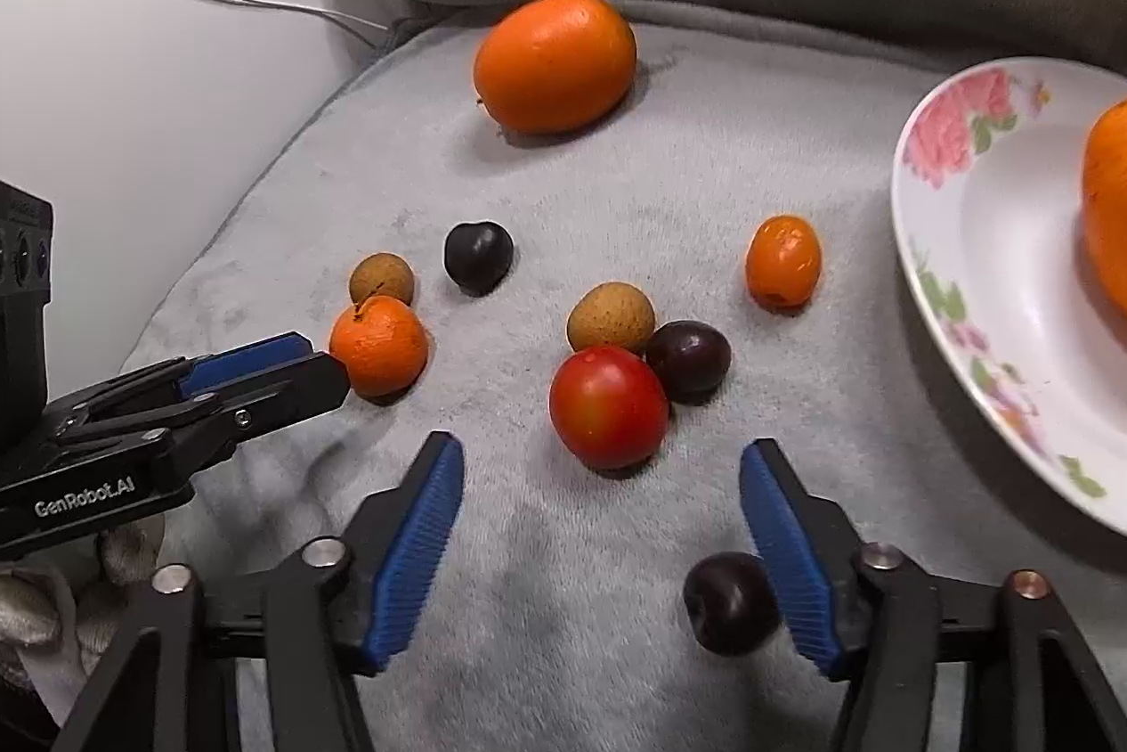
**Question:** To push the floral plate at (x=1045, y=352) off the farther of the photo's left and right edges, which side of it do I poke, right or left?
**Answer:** right

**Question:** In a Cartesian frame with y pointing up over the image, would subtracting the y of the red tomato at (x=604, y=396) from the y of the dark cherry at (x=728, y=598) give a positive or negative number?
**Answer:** negative

